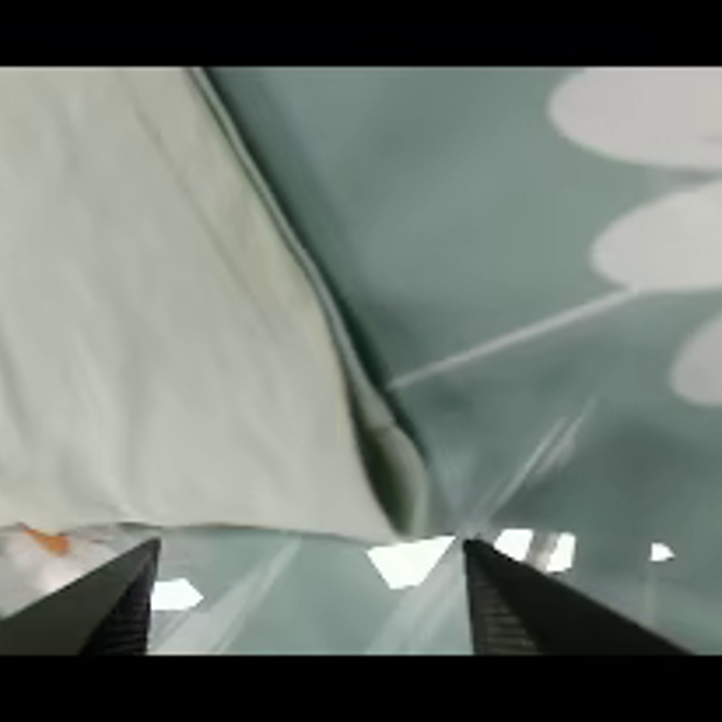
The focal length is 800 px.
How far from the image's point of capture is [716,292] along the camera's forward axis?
12.6 centimetres

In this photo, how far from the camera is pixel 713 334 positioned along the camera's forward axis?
0.423 ft

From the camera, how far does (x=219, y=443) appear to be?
20.9cm

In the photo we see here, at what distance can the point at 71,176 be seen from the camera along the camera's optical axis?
0.192 metres

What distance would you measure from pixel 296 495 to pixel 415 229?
83 millimetres

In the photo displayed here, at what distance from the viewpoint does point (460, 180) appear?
0.139 metres

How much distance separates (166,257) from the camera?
7.37 inches

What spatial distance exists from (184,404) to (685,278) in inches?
5.11

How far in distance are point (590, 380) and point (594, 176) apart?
0.037 m

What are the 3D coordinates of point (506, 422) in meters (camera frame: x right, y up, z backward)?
(0.029, -0.012, -0.161)

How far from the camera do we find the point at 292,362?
18.0cm

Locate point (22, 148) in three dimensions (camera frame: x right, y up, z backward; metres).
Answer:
(-0.084, 0.053, -0.197)

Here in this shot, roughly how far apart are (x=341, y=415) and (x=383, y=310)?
0.029 meters

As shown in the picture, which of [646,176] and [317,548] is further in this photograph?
[317,548]

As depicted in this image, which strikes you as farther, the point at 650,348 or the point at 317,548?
the point at 317,548

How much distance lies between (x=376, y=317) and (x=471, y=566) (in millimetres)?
65

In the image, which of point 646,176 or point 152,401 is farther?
point 152,401

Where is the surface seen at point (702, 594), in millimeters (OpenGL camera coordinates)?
(65, -45, -157)

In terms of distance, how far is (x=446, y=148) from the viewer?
13.8 centimetres

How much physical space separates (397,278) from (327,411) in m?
0.040

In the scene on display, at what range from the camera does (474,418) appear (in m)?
0.165
